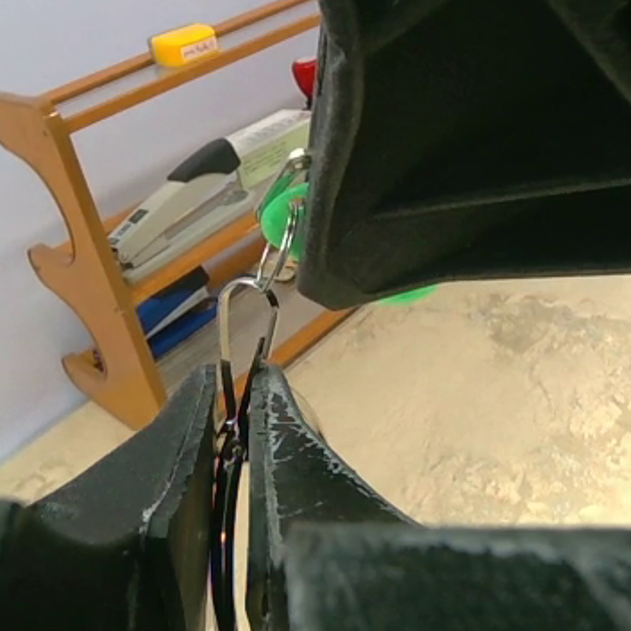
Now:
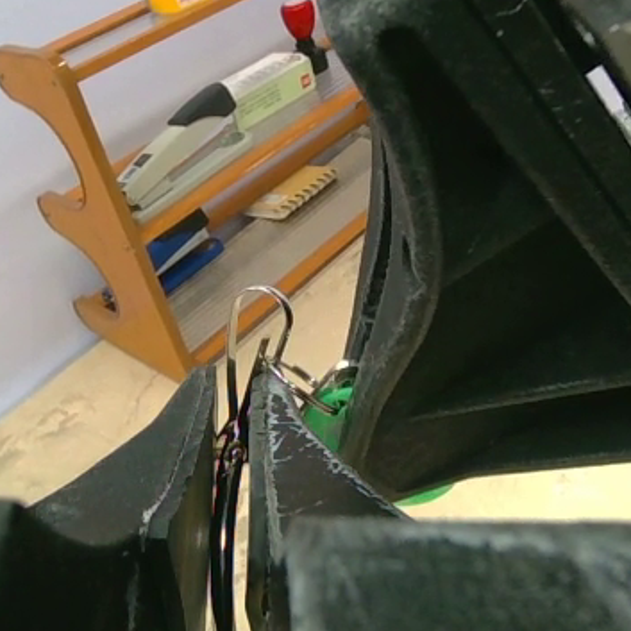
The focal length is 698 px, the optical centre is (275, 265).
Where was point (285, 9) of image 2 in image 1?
[296, 66]
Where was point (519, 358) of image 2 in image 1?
moved
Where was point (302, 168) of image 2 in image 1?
hidden
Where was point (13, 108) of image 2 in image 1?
[9, 156]
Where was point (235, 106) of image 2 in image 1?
[239, 163]
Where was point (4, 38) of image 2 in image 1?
out of view
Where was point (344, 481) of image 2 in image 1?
on the gripper
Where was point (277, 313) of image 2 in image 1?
hidden
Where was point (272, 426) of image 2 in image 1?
on the gripper
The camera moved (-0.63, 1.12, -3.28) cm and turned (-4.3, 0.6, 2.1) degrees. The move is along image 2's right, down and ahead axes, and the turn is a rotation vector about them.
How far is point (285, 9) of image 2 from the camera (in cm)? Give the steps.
Match in image 1: (296, 66)
Lens distortion: small
Without the rotation = (296, 66) rotated by (4.3, -0.6, -2.1) degrees = (281, 8)
Parallax in x = 281 - 285 = -4 px, too small to triangulate
Depth by eye ≈ 71.5 cm
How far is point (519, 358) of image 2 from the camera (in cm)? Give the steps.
Match in image 1: it moved, so can't triangulate
Depth by eye ≈ 11.9 cm
